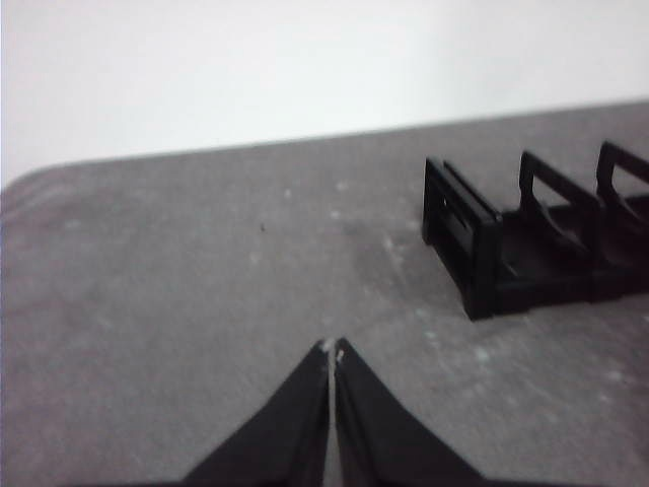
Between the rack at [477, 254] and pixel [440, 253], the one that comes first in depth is the rack at [477, 254].
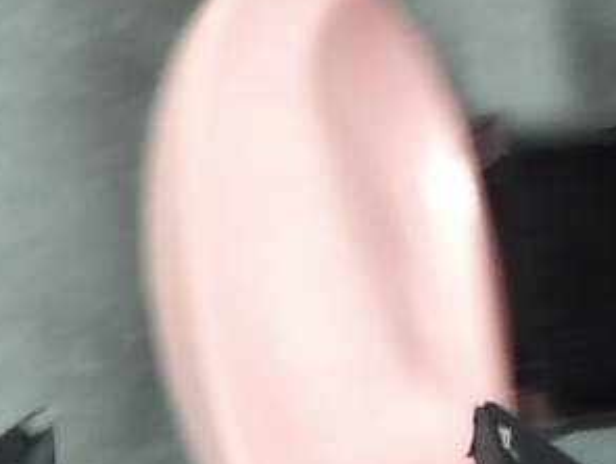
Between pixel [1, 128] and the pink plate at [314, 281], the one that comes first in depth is the pink plate at [314, 281].
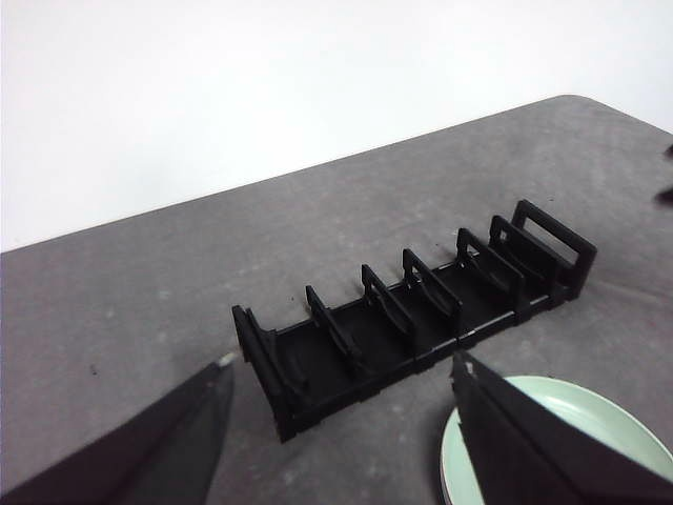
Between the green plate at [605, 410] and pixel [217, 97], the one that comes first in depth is the green plate at [605, 410].
